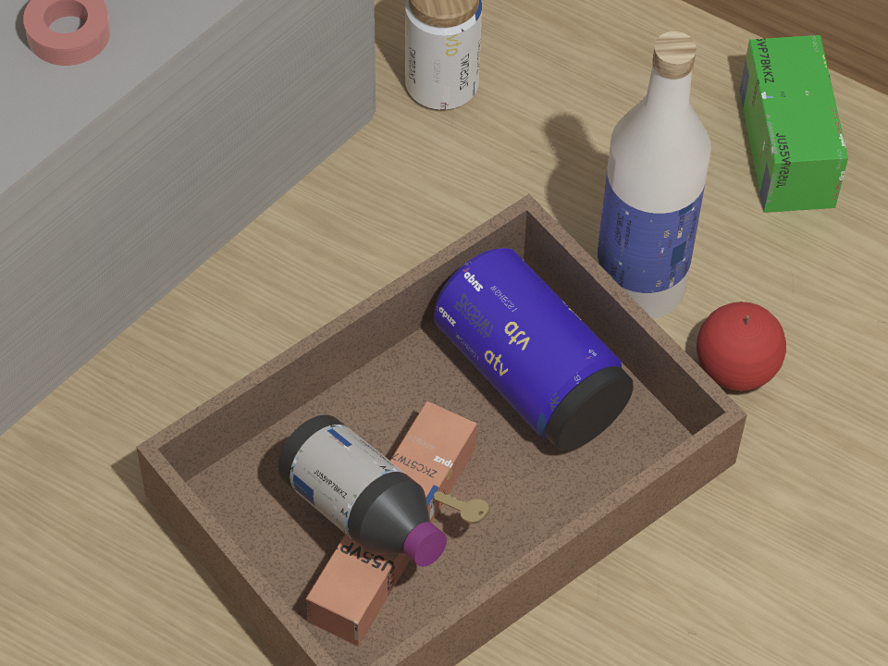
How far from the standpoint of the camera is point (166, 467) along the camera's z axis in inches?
70.04

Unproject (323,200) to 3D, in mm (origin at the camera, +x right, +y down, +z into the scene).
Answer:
(-101, -111, 2004)

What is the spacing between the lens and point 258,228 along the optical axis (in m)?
1.988

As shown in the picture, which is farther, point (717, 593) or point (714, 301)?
point (714, 301)

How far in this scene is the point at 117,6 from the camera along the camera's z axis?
69.41 inches

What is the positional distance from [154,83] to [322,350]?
252 millimetres

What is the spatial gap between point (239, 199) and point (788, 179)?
45.0 cm

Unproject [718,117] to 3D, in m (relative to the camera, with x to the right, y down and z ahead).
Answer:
(0.236, -0.186, 2.057)

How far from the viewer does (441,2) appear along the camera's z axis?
6.426 feet

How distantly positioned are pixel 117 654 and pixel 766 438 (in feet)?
1.744

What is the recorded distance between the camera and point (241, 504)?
1845 millimetres

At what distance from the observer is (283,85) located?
189.2cm

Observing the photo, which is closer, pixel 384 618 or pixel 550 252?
pixel 384 618

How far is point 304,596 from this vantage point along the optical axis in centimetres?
180.4

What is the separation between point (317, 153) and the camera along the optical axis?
2009 millimetres

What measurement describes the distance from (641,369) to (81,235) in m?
0.451
